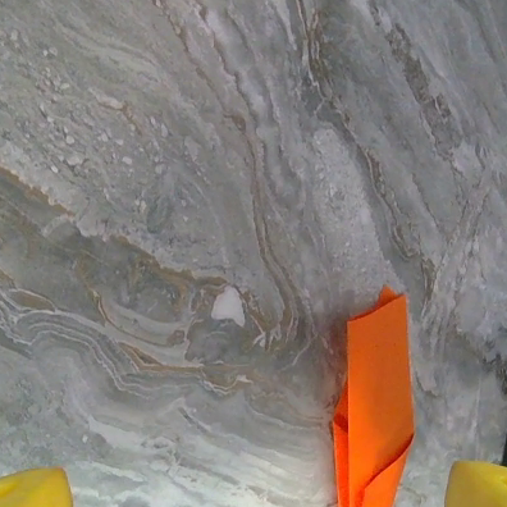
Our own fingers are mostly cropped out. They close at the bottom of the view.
Compute the distance along the gripper's forward axis from the finger tips to the orange paper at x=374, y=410.
A: 36.7 centimeters
B: 18.8 centimeters

B

How far laterally do the gripper fingers have to travel to be aligned with the orange paper?
A: left: 7.6 centimeters
B: right: 7.6 centimeters

B

